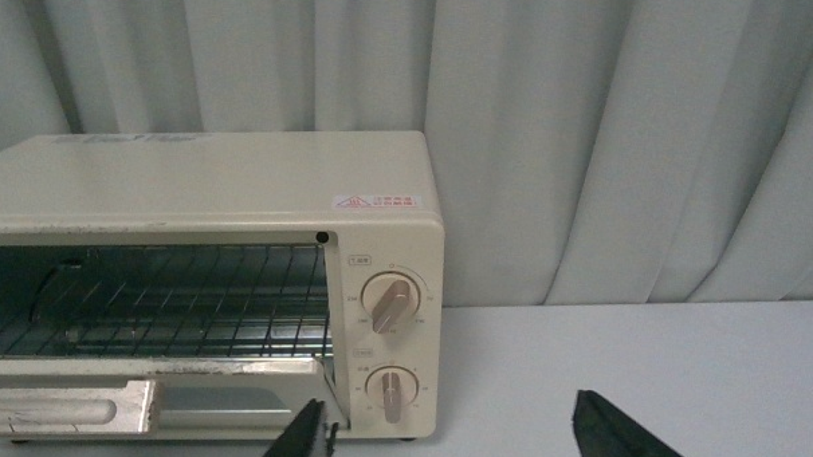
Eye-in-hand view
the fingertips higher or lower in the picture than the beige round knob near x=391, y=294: Lower.
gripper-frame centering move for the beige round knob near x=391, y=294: Left 5 millimeters; down 96 millimeters.
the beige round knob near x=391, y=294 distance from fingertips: 224 millimeters.
